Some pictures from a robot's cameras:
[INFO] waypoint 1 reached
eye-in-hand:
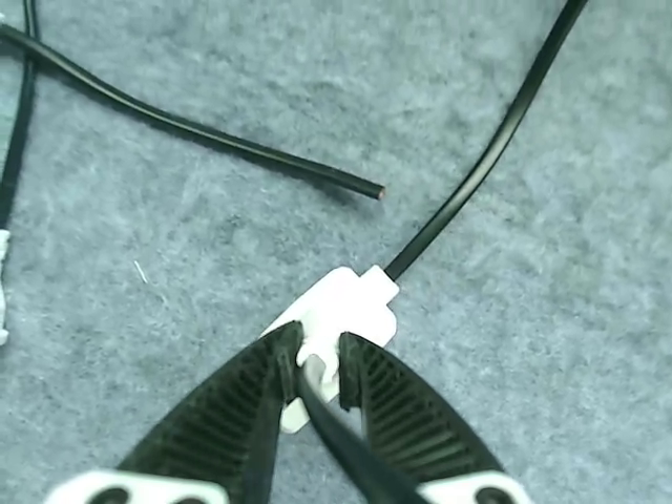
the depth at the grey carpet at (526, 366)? The camera sees the grey carpet at (526, 366) at a depth of 0.143 meters.
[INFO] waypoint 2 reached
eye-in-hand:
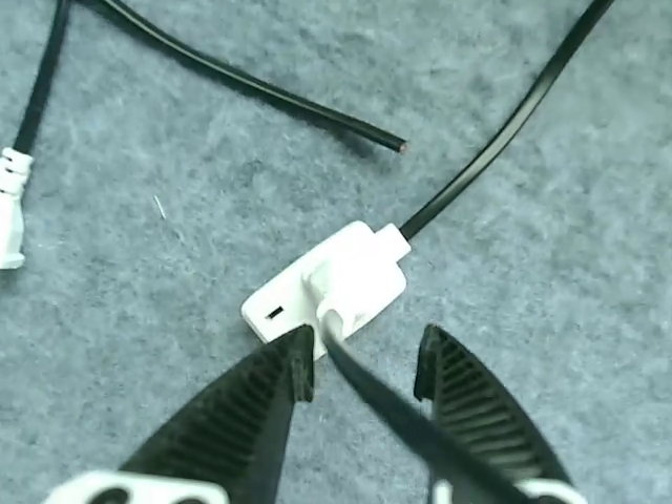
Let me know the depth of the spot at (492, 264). Seen from the camera, the spot at (492, 264) lies at a depth of 0.168 meters.
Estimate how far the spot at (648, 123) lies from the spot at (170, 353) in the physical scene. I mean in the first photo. In the real scene, the spot at (170, 353) and the spot at (648, 123) are separated by 0.153 meters, point to point.
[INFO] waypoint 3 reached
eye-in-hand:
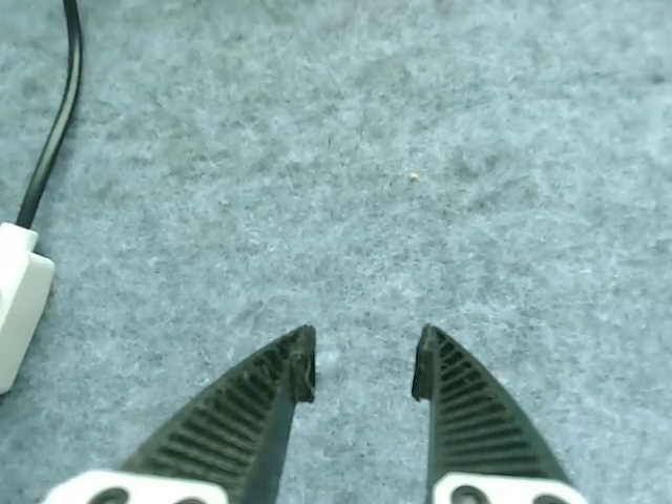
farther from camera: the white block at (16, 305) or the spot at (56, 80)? Ranking the white block at (16, 305) and the spot at (56, 80) by depth, the farther comes out as the spot at (56, 80).
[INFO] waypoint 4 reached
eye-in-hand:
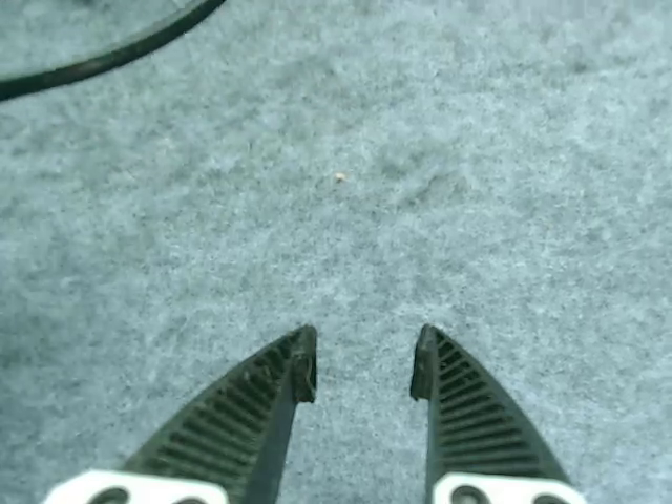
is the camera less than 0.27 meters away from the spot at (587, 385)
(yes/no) yes
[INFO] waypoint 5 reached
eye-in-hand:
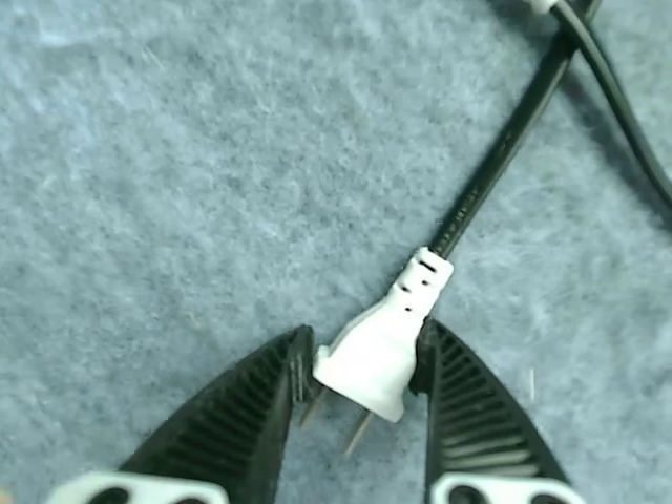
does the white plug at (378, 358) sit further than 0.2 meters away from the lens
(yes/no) no
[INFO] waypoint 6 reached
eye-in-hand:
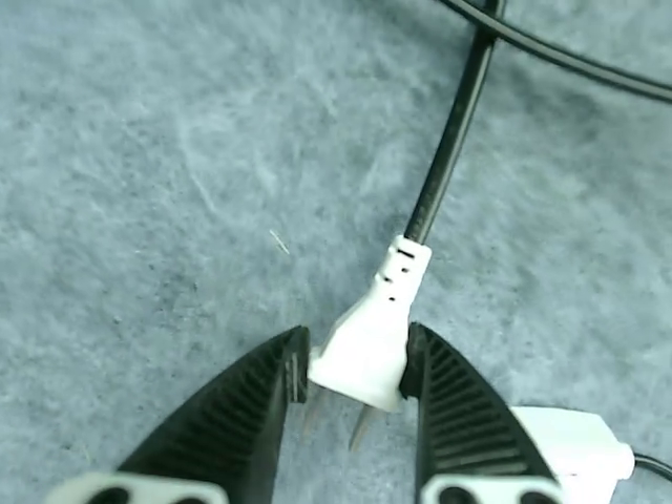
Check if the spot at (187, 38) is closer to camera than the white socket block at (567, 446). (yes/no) yes
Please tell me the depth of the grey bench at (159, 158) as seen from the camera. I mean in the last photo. Judging by eye, the grey bench at (159, 158) is 0.124 meters from the camera.
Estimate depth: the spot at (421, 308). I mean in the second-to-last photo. The spot at (421, 308) has a depth from the camera of 0.113 meters.
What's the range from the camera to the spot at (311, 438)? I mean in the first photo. The depth at the spot at (311, 438) is 0.152 meters.
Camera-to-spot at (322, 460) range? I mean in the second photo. The distance from the camera to the spot at (322, 460) is 0.178 meters.
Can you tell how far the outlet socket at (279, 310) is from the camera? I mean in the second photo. The outlet socket at (279, 310) lies at roughly 0.153 meters from the camera.
